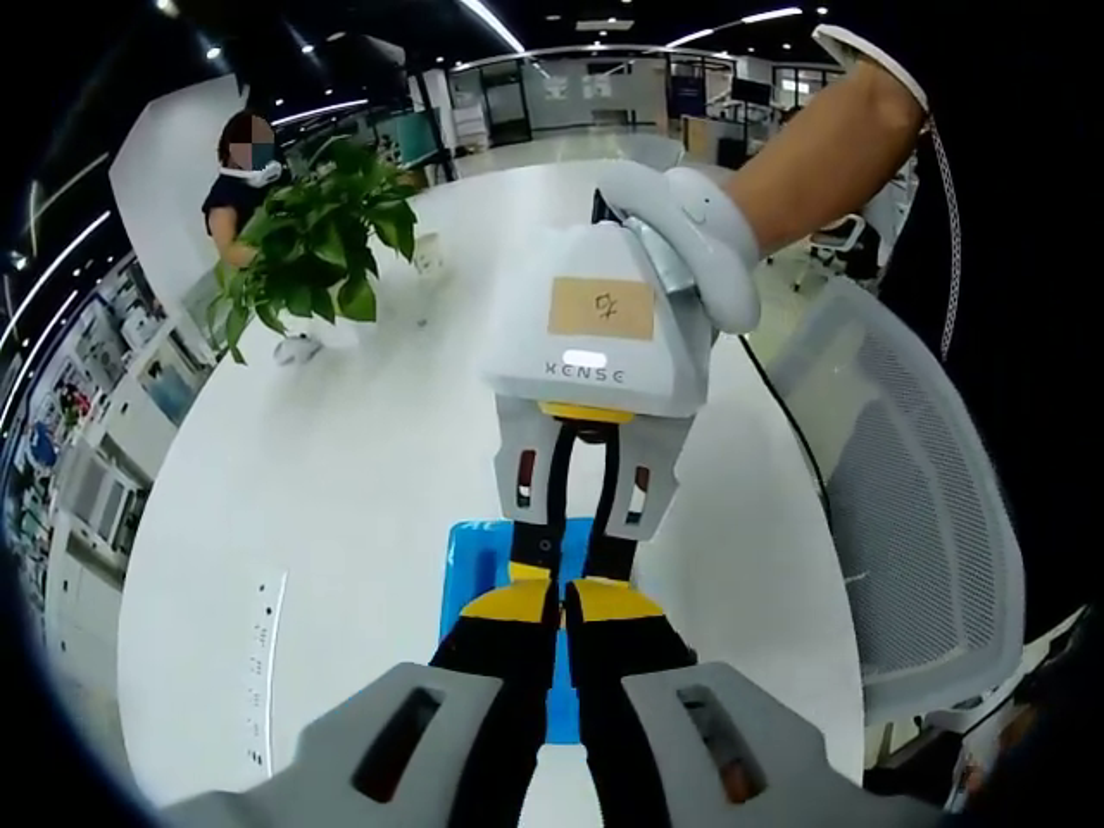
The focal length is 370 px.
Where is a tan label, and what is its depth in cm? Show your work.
Position in the image: (614, 309)
Endpoints: (550, 304), (653, 312)
Size in pixels = sqrt((653 - 550)**2 + (312 - 304)**2) = 103 px
True size ~ 2.6 cm
Distance = focal length * true size / size in pixels = 370 * 2.6 / 103 = 9.3 cm
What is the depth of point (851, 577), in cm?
27.0
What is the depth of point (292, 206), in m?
0.346
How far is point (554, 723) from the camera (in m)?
0.200
